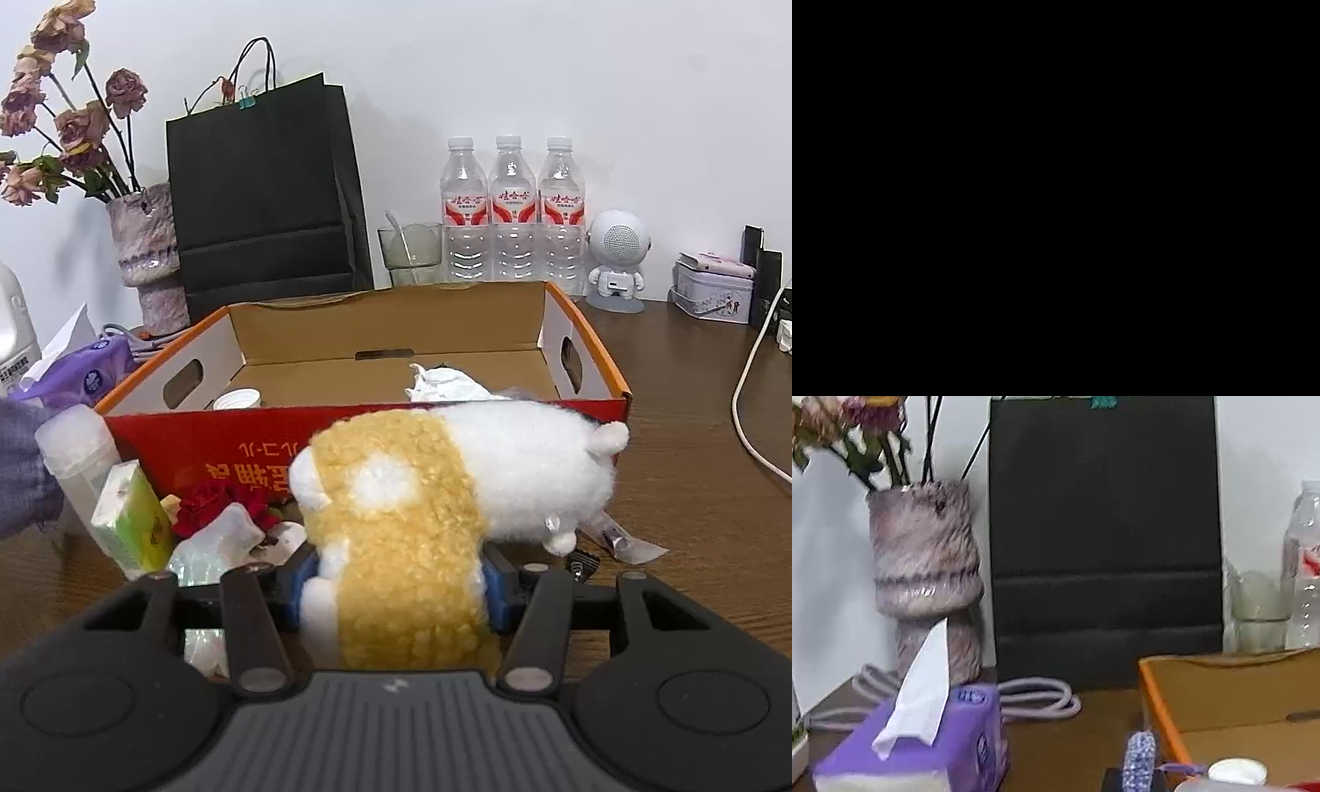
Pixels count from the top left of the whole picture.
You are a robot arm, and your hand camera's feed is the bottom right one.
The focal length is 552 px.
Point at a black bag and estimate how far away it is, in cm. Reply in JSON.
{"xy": [1106, 528], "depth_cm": 56.6}
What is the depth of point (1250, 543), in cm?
68.6
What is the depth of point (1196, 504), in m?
0.562
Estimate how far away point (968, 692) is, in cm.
39.2
